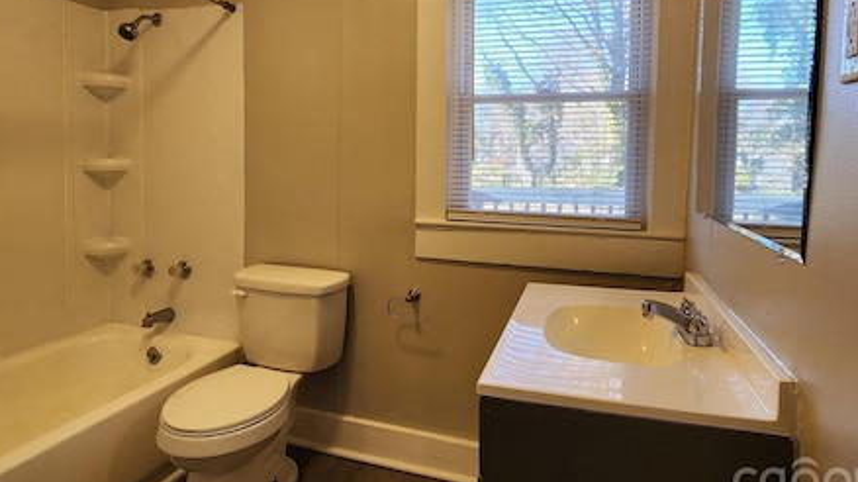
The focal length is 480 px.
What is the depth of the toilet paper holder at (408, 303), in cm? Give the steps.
Edges: (412, 287), (412, 325)
Physical size ~ 14.8 cm
Size in the image = 325 - 287 = 38 px
Depth = focal length * physical size / size in the image = 480 * 14.8 / 38 = 186.9 cm
